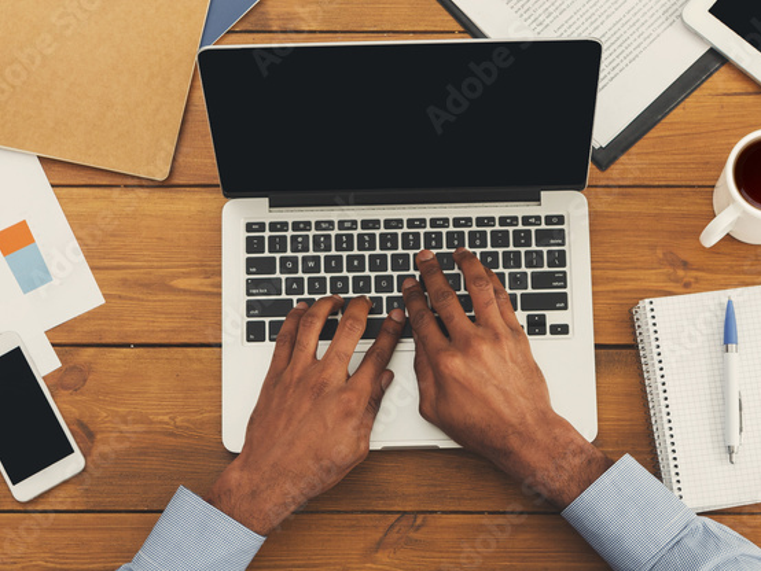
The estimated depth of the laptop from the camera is eighty-five centimetres.
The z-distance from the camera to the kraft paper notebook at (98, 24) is eighty-nine centimetres.
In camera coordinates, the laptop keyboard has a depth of eighty-six centimetres.
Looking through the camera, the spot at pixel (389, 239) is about eighty-six centimetres away.
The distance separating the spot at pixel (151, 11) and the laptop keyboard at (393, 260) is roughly thirty-two centimetres.
